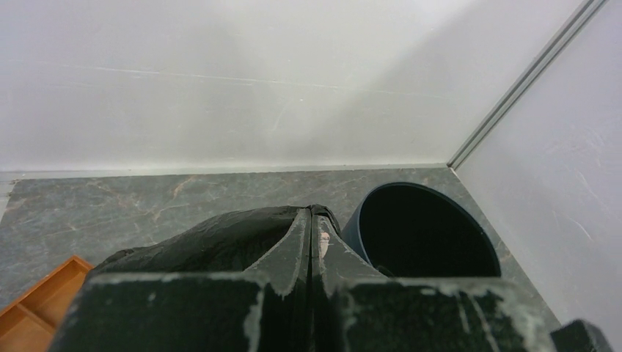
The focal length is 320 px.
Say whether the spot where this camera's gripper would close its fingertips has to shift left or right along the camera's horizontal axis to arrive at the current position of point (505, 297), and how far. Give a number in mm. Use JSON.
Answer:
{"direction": "right", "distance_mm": 21}

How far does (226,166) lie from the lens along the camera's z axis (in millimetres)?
757

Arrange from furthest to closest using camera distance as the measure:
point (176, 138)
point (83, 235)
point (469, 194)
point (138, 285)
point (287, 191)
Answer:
point (469, 194)
point (287, 191)
point (176, 138)
point (83, 235)
point (138, 285)

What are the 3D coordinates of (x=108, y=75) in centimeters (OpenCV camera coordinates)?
(-35.4, -17.3, 53.4)

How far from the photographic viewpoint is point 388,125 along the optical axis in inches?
32.63

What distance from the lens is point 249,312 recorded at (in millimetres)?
32

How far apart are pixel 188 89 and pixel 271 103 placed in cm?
16.5

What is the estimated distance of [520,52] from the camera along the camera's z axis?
0.764m

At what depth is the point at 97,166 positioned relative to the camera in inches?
25.90

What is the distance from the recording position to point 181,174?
2.339 feet

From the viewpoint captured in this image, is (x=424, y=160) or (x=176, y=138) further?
(x=424, y=160)

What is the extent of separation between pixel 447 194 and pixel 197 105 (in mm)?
716

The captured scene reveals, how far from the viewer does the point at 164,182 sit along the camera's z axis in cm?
68.5

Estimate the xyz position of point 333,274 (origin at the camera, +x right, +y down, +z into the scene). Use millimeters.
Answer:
(4, 24, 77)

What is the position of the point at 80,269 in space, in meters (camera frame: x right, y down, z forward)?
(-0.383, 0.150, 0.509)

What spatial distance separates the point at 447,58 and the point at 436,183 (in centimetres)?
37.5

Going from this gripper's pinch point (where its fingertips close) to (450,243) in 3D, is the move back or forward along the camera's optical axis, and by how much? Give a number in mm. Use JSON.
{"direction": "forward", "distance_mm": 375}

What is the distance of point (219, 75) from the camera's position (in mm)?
593

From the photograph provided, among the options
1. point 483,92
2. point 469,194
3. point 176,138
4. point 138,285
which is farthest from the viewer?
point 469,194

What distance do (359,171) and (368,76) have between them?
0.922 ft

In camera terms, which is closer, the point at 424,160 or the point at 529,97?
the point at 529,97

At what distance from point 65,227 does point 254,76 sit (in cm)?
44.3

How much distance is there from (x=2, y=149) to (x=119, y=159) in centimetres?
18.3

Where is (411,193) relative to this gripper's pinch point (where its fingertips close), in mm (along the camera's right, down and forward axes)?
(157, 8, 365)

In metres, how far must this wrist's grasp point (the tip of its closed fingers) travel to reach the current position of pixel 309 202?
0.615

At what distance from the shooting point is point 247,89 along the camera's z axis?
2.079ft

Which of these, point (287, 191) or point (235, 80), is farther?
point (287, 191)
